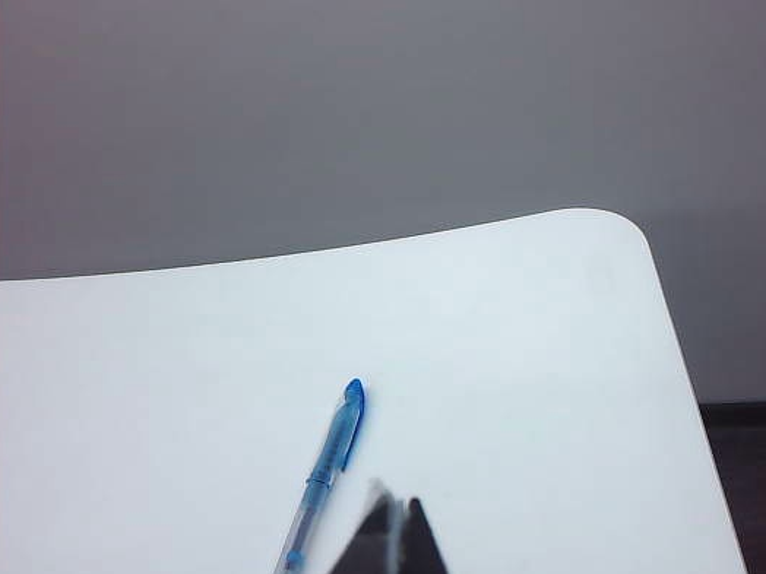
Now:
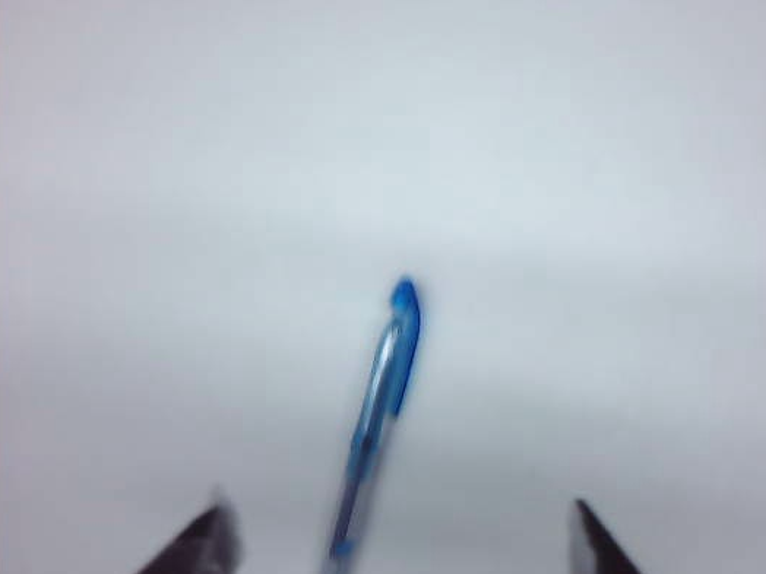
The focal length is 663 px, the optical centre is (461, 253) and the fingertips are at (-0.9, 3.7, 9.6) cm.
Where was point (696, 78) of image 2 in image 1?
[534, 269]
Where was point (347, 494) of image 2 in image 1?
[303, 519]
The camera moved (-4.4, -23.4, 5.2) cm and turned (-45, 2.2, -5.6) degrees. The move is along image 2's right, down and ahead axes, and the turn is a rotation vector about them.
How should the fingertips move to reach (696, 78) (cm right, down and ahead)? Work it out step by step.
In image 1: (534, 269)
Lens distortion: small
Without the rotation = (534, 269) rotated by (45, -2.2, 5.6) degrees = (560, -366)
Disparity in y = -366 − 78 = -444 px
Pixels from centre = -366 − 253 = -619 px
Depth = (focal length × move down − pixels from centre × move ahead) ÷ disparity = (663 × (-23.4) − (-619) × 5.2) ÷ (-444) = (-15514.2 − (-3218.8)) ÷ (-444) = -12295.4 ÷ (-444) = 27.7 cm
Right of the camera = (x − centre x) × depth ÷ focal length = (696 − 461) × 27.7 ÷ 663 = 9.8 cm
Down from the camera = (y − centre y) × depth ÷ focal length = (78 − 253) × 27.7 ÷ 663 = -7.3 cm
From the fingertips = (right, down, depth) − fingertips = (9.8, -7.3, 27.7) − (-0.9, 3.7, 9.6) = (10.7, -11.0, 18.1) cm
Between the fingers? no
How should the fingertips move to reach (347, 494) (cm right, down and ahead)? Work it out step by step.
In image 1: (303, 519)
Lens distortion: small
Without the rotation = (303, 519) rotated by (45, -2.2, 5.6) degrees = (273, -49)
Disparity in y = -49 − 494 = -543 px
Pixels from centre = -49 − 253 = -302 px
Depth = (focal length × move down − pixels from centre × move ahead) ÷ disparity = (663 × (-23.4) − (-302) × 5.2) ÷ (-543) = (-15514.2 − (-1570.4)) ÷ (-543) = -13943.8 ÷ (-543) = 25.7 cm
Right of the camera = (x − centre x) × depth ÷ focal length = (347 − 461) × 25.7 ÷ 663 = -4.4 cm
Down from the camera = (y − centre y) × depth ÷ focal length = (494 − 253) × 25.7 ÷ 663 = 9.3 cm
From the fingertips = (right, down, depth) − fingertips = (-4.4, 9.3, 25.7) − (-0.9, 3.7, 9.6) = (-3.5, 5.6, 16.1) cm
Between the fingers? no
